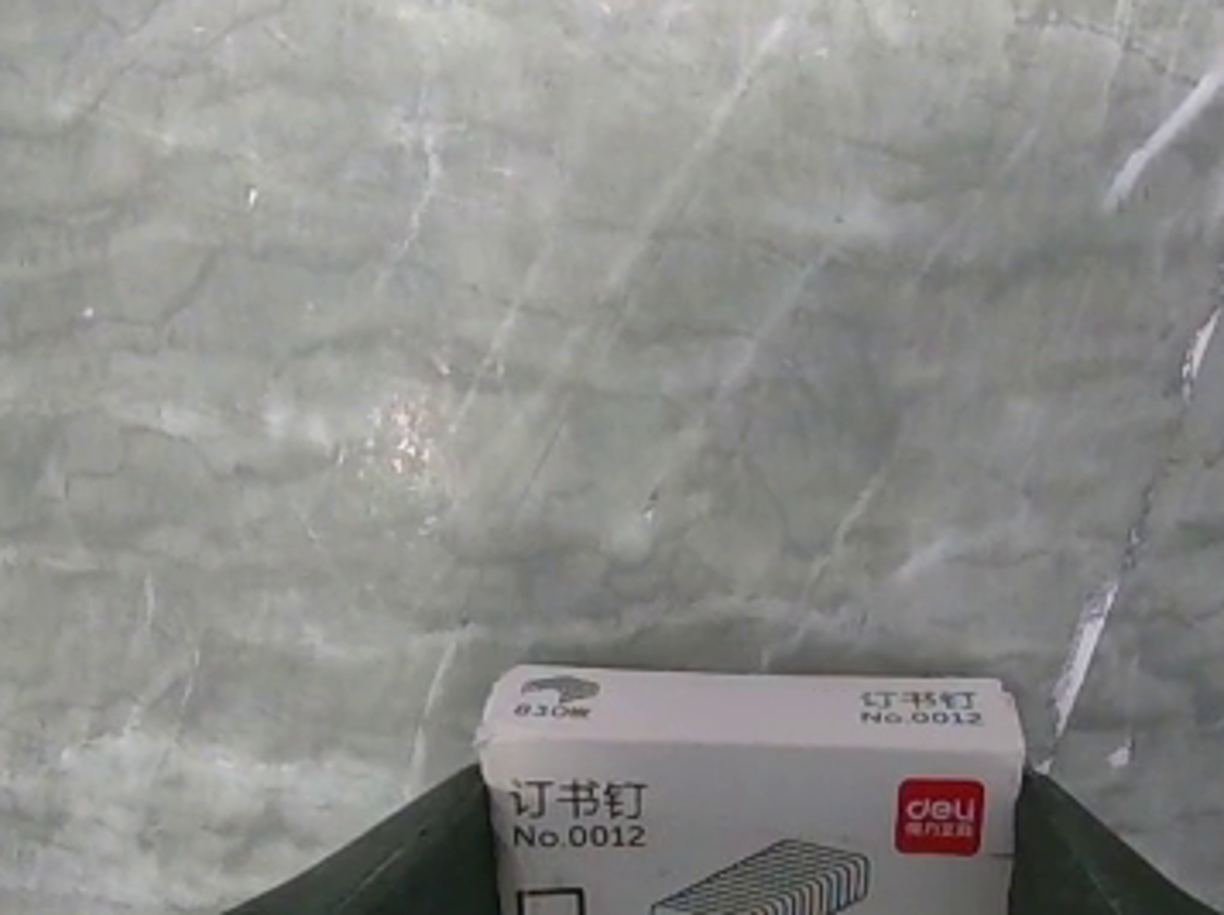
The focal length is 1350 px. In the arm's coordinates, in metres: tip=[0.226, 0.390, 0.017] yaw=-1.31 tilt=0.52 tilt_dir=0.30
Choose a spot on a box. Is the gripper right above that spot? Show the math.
Box: pixel (701, 827)
Going straight down, the gripper lands at: (751, 797)
Gap right in the image ≈ -0.004 m
Gap up in the image ≈ 0.004 m
Image right, in the arm's axes = (cos(yaw), sin(yaw)) = (cos(-1.31), sin(-1.31)) = (0.258, -0.966)
Image up, in the arm's axes = (-sin(yaw), cos(yaw)) = (0.966, 0.258)
Move = gap right · image right + gap up · image up = -0.004 · (0.258, -0.966) + 0.004 · (0.966, 0.258) = (0.003, 0.005) m
Target = tip + move = (0.226, 0.390) + (0.003, 0.005) = (0.229, 0.395) m
Length of the move = √(0.003² + 0.005²) = 0.006 m
Lined up (within 0.02 m)? 0.006 < 0.02, so yes
